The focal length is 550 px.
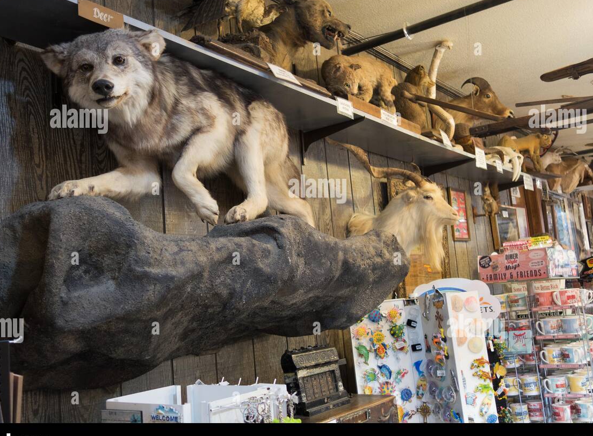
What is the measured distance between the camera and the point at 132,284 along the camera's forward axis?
133 cm

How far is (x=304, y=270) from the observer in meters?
1.85

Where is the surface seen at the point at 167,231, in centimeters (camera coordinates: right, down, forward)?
(-49, 5, 211)

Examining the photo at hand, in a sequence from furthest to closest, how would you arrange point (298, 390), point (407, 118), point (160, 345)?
1. point (407, 118)
2. point (298, 390)
3. point (160, 345)

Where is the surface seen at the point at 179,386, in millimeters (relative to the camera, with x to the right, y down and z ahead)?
(-366, 527, 1739)

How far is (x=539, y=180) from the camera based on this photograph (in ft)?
16.8

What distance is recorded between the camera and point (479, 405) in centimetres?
247

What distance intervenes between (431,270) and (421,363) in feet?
4.04

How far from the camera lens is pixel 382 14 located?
133 inches

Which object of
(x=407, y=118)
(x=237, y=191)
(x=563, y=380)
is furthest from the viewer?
(x=407, y=118)

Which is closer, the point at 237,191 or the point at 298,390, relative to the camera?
the point at 298,390

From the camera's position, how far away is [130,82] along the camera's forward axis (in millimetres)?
1683

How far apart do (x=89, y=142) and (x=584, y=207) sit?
7425mm

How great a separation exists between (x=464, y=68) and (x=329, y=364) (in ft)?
9.85

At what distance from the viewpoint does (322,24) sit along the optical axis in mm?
2561

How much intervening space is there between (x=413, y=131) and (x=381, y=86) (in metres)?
0.33

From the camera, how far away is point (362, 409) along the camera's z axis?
211 cm

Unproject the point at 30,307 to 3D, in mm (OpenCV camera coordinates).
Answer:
(-621, 210, 1315)

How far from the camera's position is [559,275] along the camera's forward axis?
3426 millimetres

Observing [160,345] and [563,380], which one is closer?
[160,345]

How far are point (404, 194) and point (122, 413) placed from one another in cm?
206

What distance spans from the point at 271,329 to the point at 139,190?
2.62 ft

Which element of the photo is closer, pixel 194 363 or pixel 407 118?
pixel 194 363
